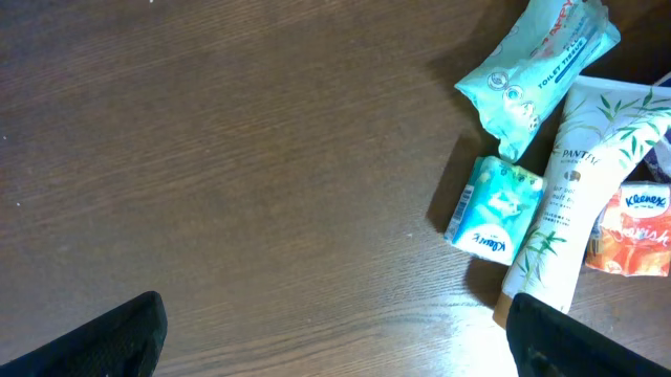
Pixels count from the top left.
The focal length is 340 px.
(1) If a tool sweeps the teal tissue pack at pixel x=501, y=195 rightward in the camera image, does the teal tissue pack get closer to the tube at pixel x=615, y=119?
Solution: yes
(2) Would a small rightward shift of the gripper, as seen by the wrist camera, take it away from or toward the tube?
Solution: toward
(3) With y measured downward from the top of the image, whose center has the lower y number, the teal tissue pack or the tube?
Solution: the tube
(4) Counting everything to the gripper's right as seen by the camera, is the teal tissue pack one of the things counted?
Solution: yes
